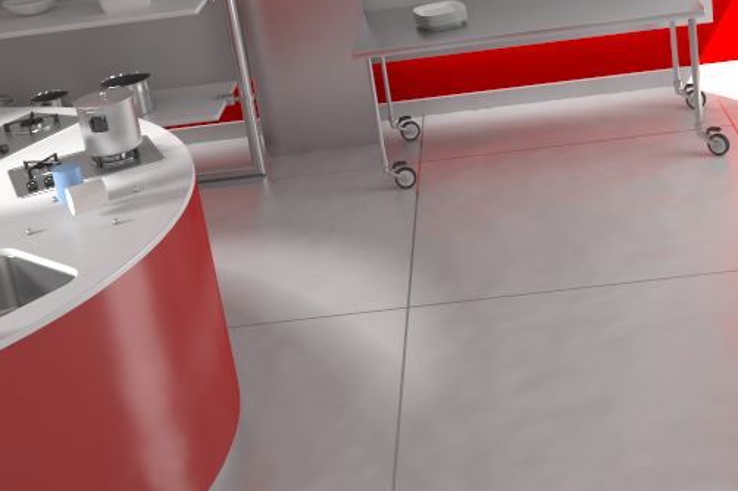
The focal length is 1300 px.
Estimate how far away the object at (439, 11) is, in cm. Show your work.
Endpoints: (413, 10), (466, 12)
True size ≈ 24.6 cm
Size in the image = √((466 − 413)² + (12 − 10)²) = 53 px
Distance from the camera = focal length × true size ÷ size in the image = 1300 × 24.6 ÷ 53 = 603.4 cm
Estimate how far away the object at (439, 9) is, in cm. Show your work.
Endpoints: (413, 11), (466, 6)
True size ≈ 24.4 cm
Size in the image = √((466 − 413)² + (11 − 6)²) = 53 px
Distance from the camera = focal length × true size ÷ size in the image = 1300 × 24.4 ÷ 53 = 598.5 cm
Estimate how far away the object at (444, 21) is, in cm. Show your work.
Endpoints: (416, 25), (466, 19)
True size ≈ 23.1 cm
Size in the image = √((466 − 416)² + (25 − 19)²) = 50 px
Distance from the camera = focal length × true size ÷ size in the image = 1300 × 23.1 ÷ 50 = 600.6 cm
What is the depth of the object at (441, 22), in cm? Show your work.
Endpoints: (417, 26), (466, 18)
True size ≈ 23.0 cm
Size in the image = √((466 − 417)² + (26 − 18)²) = 50 px
Distance from the camera = focal length × true size ÷ size in the image = 1300 × 23.0 ÷ 50 = 598.0 cm
